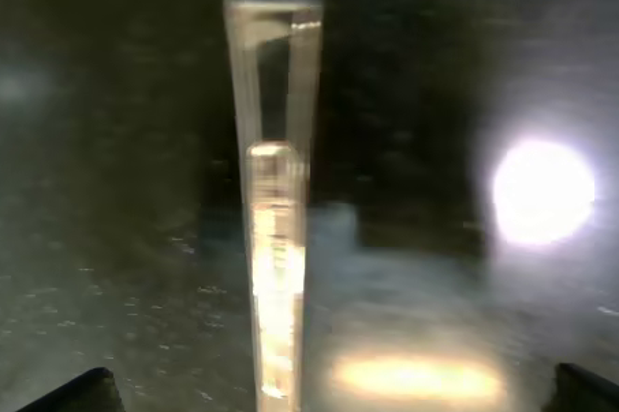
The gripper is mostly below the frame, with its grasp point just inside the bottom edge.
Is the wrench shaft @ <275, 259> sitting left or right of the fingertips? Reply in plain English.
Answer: left
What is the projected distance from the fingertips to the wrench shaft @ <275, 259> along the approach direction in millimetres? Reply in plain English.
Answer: The wrench shaft @ <275, 259>: 34mm.
